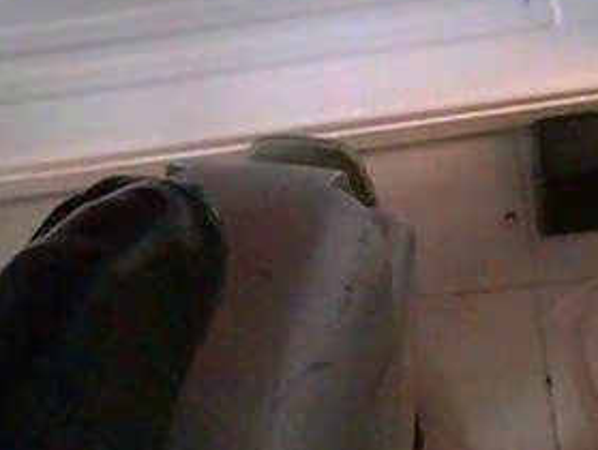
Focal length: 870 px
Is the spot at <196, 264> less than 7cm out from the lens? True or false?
False.
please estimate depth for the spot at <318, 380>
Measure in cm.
Approx. 12cm.
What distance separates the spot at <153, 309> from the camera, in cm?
Approx. 9cm.
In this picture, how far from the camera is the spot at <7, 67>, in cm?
Approx. 44cm.
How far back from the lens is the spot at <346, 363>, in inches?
Approx. 5in.
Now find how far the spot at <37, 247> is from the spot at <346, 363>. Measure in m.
Approx. 0.06m.
